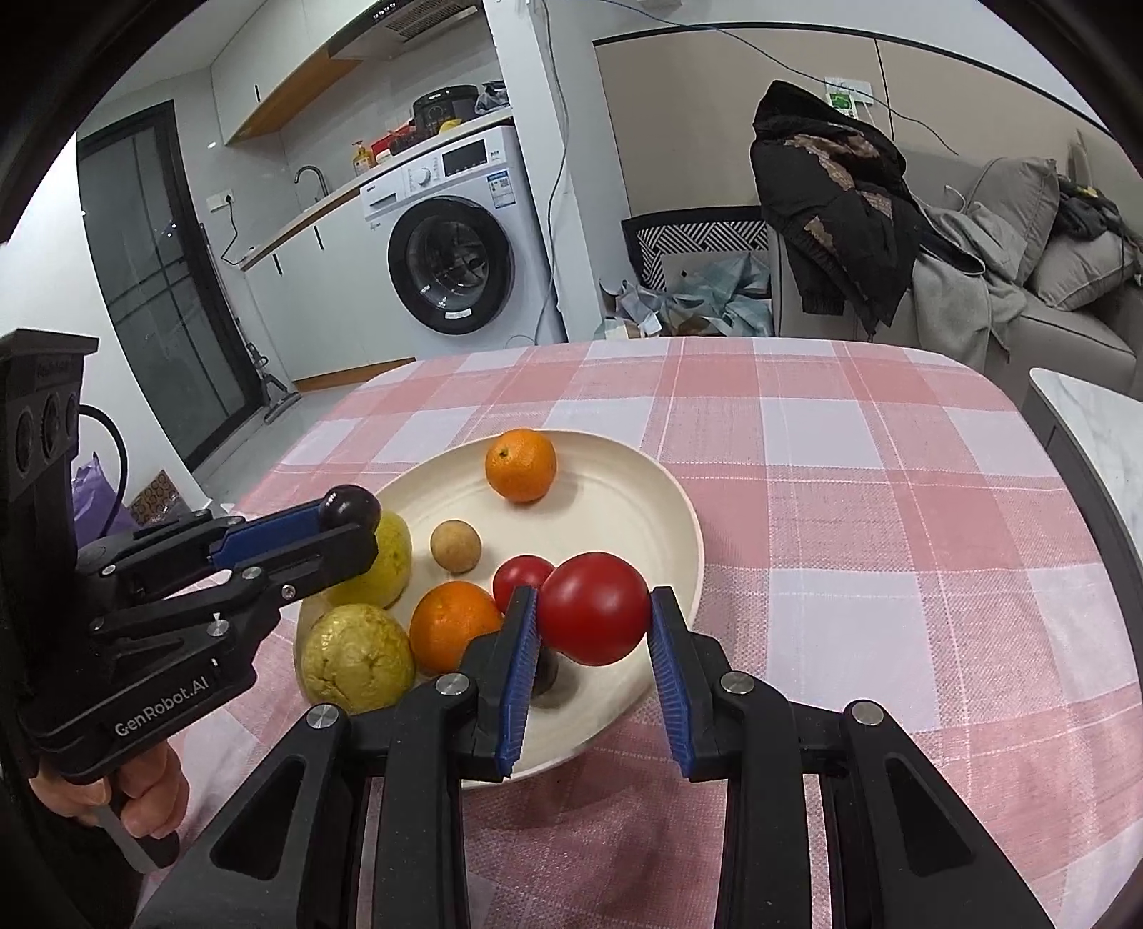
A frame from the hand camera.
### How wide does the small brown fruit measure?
2.7 centimetres.

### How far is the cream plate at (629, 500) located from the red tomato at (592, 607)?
11.8 centimetres.

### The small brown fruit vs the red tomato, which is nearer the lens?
The red tomato.

